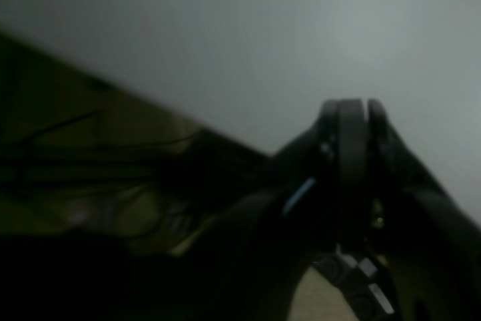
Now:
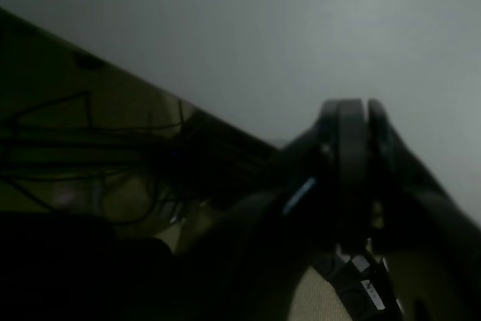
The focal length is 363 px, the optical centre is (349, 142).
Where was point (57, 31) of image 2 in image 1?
[62, 57]
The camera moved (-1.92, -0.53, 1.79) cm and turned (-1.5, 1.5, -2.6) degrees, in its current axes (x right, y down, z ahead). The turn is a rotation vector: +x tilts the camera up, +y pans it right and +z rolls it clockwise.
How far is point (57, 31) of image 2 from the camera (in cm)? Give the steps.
In image 1: (62, 57)
Lens distortion: small
Corrected for the turn = (62, 57) rotated by (1.5, -1.5, 2.6) degrees = (49, 31)
Disparity in x = 49 - 57 = -8 px, too small to triangulate
Depth ~ 19.3 cm
